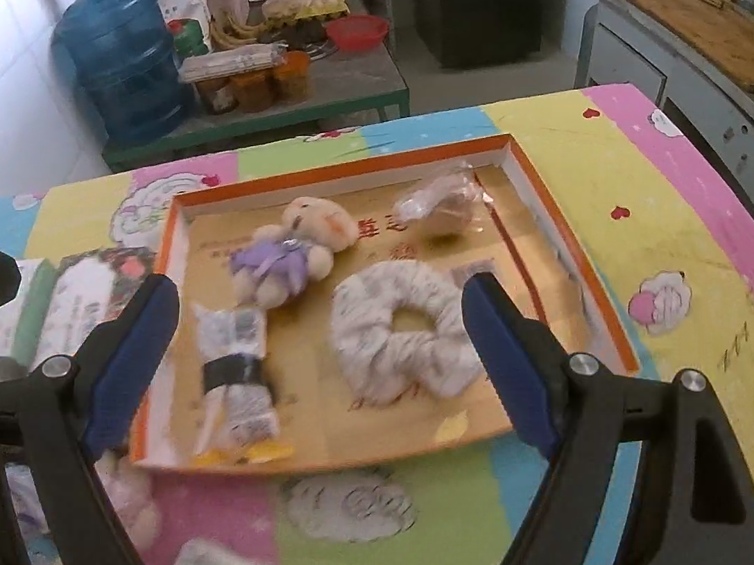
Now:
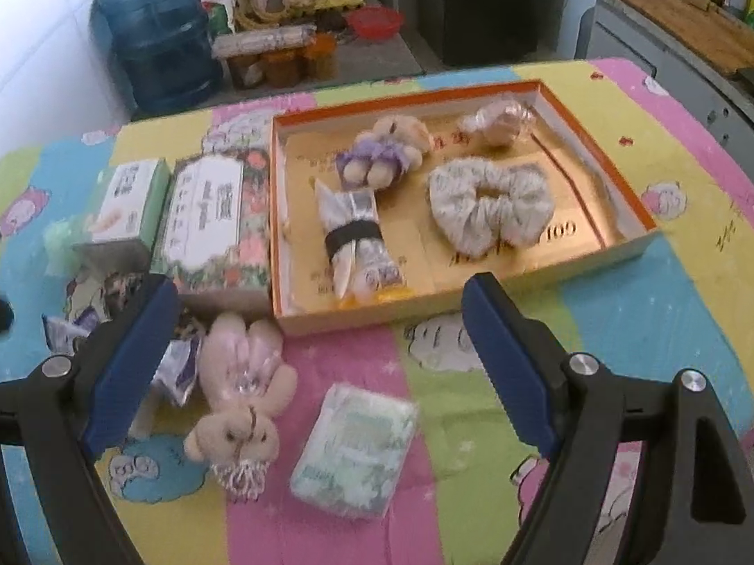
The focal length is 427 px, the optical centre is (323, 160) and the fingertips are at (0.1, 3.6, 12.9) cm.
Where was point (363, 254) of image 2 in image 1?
[231, 404]
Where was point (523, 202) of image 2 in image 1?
[447, 344]
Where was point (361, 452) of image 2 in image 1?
out of view
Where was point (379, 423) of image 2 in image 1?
out of view
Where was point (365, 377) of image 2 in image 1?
[232, 532]
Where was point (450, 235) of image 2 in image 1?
[348, 378]
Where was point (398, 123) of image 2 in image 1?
[305, 216]
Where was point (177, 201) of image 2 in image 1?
[50, 317]
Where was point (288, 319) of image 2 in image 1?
[147, 467]
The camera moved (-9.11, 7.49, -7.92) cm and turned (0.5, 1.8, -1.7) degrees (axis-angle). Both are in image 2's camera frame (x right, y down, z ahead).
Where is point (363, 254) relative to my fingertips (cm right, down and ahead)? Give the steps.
Match in image 1: (231, 404)
Lens distortion: too large to triangulate
Estimated depth ~ 28.7 cm
Right of the camera ~ 2.7 cm
Down from the camera ~ 6.5 cm
Offset = (right, down, depth) - fingertips = (2.7, 6.5, 28.7) - (0.1, 3.6, 12.9) = (2.6, 2.9, 15.8) cm
Would closing now pinch that exact spot? no
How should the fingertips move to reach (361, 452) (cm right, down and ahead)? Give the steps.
Match in image 1: out of view, so can't triangulate
Estimated depth ~ 19.3 cm
Right of the camera ~ 2.1 cm
Down from the camera ~ 16.0 cm
Offset = (right, down, depth) - fingertips = (2.1, 16.0, 19.3) - (0.1, 3.6, 12.9) = (2.0, 12.4, 6.4) cm
Would closing now pinch that exact spot? no
